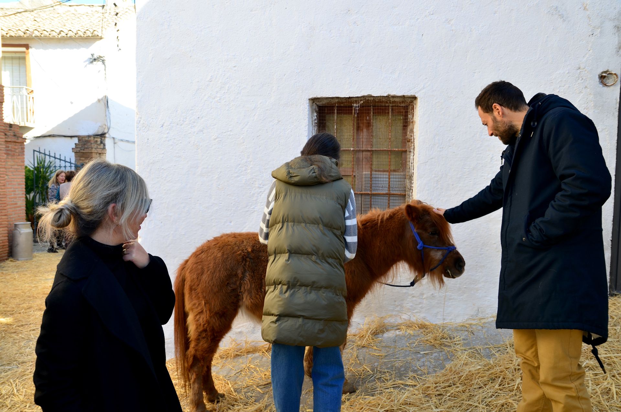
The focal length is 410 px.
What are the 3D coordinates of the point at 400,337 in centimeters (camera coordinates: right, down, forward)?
(100, 146, 457)

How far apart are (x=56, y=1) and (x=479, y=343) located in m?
24.5

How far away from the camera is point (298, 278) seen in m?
2.35

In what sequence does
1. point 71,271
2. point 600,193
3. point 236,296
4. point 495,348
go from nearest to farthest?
1. point 71,271
2. point 600,193
3. point 236,296
4. point 495,348

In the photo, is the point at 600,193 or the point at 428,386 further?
the point at 428,386

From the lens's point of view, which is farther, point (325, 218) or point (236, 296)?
point (236, 296)

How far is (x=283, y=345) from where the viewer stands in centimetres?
248

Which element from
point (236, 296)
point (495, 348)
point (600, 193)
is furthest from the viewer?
point (495, 348)

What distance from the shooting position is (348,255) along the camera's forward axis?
2.64 meters

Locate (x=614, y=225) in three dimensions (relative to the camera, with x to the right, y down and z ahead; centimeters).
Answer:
(348, 22, 470)

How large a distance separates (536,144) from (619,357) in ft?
8.77

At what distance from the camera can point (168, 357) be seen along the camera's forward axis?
16.1 feet

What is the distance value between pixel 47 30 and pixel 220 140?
17.6 m

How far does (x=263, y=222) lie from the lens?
108 inches

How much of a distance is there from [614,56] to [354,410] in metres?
4.44

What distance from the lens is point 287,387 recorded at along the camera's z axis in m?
2.46

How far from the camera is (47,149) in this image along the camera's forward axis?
700 inches

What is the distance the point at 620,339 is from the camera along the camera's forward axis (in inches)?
156

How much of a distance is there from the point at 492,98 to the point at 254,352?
3.66 m

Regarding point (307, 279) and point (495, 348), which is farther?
point (495, 348)

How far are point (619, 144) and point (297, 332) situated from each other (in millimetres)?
4360

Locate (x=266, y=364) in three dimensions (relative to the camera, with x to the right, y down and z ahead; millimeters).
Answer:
(-472, 1703, 4426)

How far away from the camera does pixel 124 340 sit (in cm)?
149
